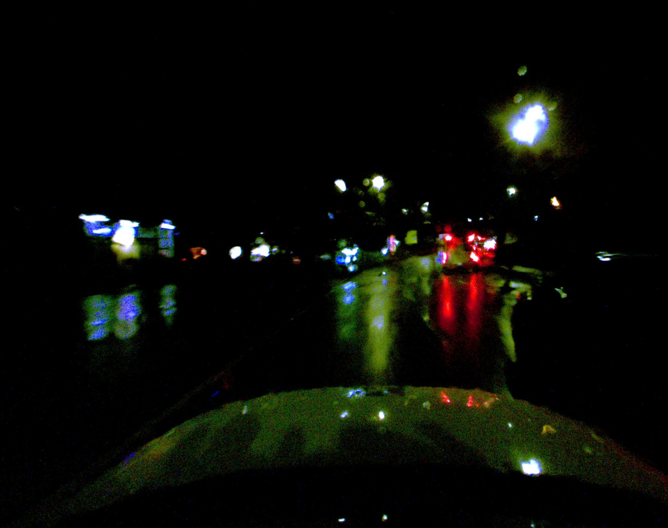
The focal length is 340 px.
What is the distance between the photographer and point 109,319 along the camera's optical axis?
8.86m

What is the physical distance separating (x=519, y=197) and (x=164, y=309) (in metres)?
21.5

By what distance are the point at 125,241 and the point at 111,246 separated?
1.79m

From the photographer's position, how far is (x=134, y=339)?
22.2 feet

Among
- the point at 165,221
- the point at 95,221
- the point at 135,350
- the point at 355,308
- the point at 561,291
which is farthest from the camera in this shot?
the point at 95,221

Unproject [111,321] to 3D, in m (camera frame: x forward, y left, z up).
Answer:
(8.62, 5.02, -1.29)

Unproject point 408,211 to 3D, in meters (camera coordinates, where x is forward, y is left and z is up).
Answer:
(74.36, -16.94, 11.53)

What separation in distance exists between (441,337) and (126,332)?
616 cm

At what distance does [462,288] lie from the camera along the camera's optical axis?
26957mm

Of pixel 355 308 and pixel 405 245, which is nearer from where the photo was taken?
pixel 355 308

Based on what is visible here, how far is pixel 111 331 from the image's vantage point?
741 centimetres

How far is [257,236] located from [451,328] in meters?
35.4

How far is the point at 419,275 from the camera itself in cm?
7464

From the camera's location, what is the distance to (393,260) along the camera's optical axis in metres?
76.1

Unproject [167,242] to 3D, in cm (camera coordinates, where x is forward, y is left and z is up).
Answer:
(4771, 2126, 283)

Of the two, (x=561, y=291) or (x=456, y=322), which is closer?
(x=561, y=291)

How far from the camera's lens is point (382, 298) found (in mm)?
11447

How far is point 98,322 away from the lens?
833 centimetres

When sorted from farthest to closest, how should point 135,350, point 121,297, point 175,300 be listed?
point 121,297 → point 175,300 → point 135,350

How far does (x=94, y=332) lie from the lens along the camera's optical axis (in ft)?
24.3

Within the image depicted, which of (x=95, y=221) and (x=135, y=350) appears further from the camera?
(x=95, y=221)

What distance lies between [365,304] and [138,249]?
3984 centimetres

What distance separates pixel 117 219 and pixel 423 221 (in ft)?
179
